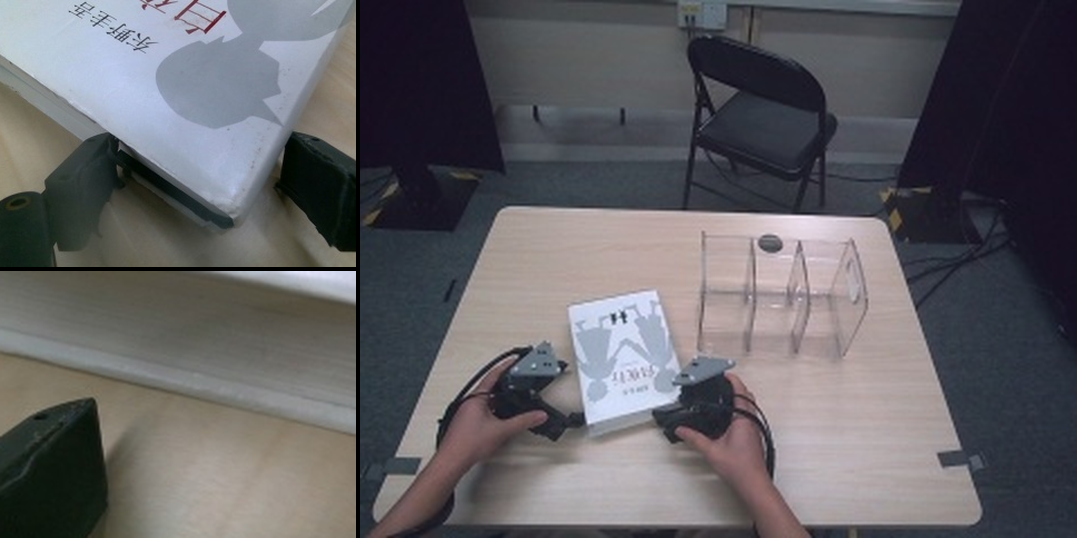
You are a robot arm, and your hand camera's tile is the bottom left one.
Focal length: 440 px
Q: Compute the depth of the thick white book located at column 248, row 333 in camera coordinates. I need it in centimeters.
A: Its depth is about 9.1cm.
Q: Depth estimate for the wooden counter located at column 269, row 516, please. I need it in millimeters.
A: Looks like 96mm.
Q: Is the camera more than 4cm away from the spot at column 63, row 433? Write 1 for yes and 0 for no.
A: 1
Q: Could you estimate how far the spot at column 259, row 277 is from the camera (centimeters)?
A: About 7.8cm from the camera.
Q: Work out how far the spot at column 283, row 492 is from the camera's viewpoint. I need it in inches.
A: Looks like 3.8in.
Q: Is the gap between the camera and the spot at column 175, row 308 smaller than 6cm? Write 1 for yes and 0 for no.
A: 0
